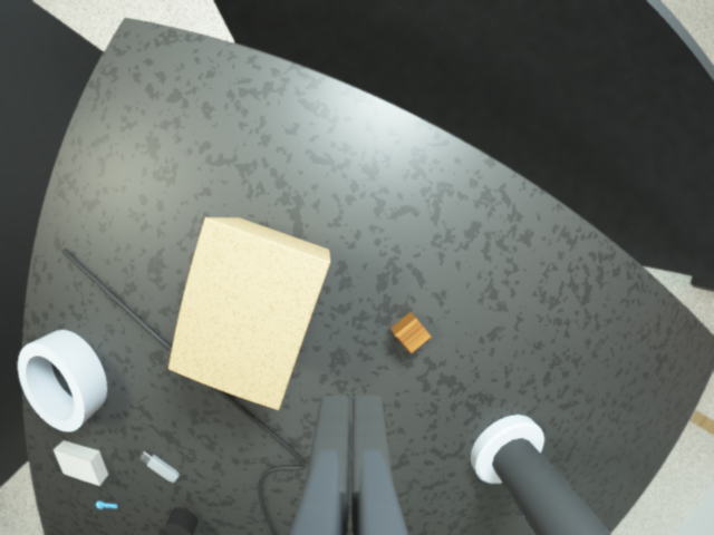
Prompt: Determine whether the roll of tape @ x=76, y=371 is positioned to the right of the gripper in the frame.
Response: no

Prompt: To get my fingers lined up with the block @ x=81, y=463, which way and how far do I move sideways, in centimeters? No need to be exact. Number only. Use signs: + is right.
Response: -33

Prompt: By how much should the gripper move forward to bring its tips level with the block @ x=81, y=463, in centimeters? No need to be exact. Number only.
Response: 15

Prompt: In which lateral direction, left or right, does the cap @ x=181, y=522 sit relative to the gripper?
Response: left

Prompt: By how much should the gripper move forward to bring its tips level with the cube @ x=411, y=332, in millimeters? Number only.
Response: 185

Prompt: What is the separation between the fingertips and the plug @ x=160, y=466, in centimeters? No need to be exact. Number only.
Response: 35

